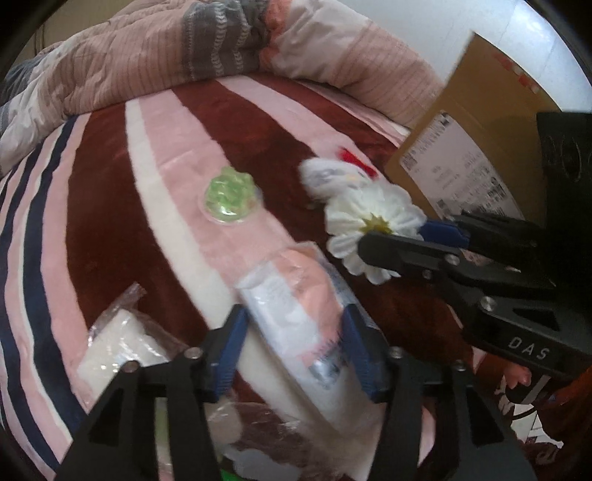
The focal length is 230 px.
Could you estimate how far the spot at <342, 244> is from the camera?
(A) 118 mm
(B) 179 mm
(A)
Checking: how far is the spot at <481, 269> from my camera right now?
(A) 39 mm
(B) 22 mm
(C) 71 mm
(C)
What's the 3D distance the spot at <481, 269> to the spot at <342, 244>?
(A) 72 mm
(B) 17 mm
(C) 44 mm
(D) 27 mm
(A)
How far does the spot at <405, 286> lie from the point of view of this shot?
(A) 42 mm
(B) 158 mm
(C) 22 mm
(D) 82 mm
(B)
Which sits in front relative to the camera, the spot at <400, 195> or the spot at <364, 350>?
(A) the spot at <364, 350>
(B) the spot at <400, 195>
(A)
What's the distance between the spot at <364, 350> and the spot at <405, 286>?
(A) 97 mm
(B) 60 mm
(A)
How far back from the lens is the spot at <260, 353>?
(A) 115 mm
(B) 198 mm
(A)
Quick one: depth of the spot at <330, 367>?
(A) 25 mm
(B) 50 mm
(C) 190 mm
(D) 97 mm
(D)
